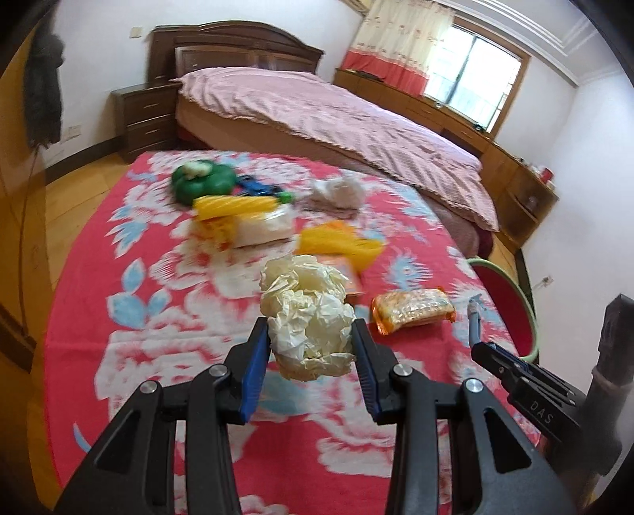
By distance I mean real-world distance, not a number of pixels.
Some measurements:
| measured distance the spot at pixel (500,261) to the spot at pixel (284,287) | 2.28 metres |
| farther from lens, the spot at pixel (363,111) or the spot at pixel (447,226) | The spot at pixel (363,111) |
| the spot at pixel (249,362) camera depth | 0.08 metres |
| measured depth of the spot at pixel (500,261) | 1.69 metres |
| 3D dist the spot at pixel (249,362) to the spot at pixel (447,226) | 0.85 metres |
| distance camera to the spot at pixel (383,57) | 2.35 metres |
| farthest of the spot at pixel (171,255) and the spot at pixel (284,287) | The spot at pixel (171,255) |
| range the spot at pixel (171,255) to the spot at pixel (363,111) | 1.75 metres |
